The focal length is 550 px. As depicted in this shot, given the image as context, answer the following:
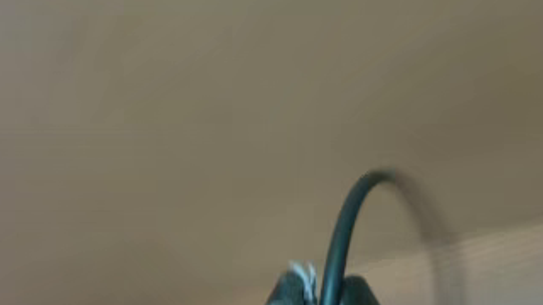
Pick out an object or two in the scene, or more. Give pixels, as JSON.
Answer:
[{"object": "thin black cable", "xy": [350, 221]}]

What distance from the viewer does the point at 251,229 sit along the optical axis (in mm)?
660

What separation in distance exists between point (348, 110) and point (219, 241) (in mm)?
246

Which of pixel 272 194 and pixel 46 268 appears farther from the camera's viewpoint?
pixel 46 268

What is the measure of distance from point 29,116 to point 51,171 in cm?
7.6

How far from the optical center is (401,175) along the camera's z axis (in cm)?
59.3

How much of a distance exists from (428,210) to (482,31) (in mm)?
250

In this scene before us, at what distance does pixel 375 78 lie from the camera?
1.636 feet

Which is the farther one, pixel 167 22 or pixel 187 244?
pixel 187 244

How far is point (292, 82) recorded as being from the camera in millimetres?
503

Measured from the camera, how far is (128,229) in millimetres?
660

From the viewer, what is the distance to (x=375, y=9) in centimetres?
44.4

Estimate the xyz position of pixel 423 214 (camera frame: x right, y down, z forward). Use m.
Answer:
(0.179, 0.072, 0.639)

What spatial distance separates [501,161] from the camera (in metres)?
0.576

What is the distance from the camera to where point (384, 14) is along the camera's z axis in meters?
0.448

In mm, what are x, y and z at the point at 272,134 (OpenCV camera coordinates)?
(3, -19, 552)

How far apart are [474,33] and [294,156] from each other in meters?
0.220

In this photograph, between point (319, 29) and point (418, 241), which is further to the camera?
point (418, 241)
